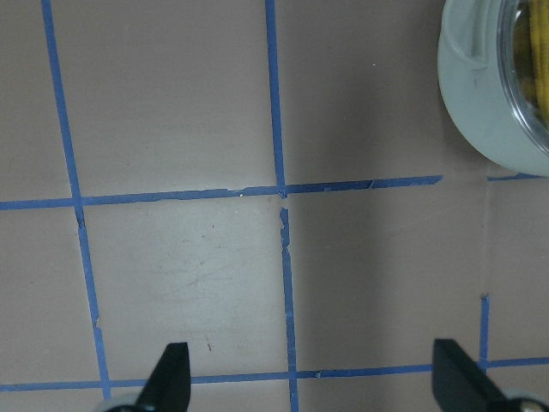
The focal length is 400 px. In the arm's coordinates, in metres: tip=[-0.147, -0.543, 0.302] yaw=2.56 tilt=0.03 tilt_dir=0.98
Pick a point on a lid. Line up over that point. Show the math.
Lid: at (523, 34)
Spot straight below the gripper: (289, 218)
Gap right in the picture ≈ 0.218 m
Gap up in the picture ≈ 0.182 m
Picture right, in the arm's axes = (cos(yaw), sin(yaw)) = (cos(2.56), sin(2.56)) = (-0.836, 0.549)
Picture up, in the arm's axes = (-sin(yaw), cos(yaw)) = (-0.549, -0.836)
Move = gap right * picture right + gap up * picture up = 0.218 * (-0.836, 0.549) + 0.182 * (-0.549, -0.836) = (-0.282, -0.032) m
Goal = tip + move = (-0.147, -0.543) + (-0.282, -0.032) = (-0.429, -0.575) m
Distance to move = sqrt((-0.282)^2 + (-0.032)^2) = 0.284 m
Lined up to begin with (within 0.02 m)? 0.284 >= 0.02, so no
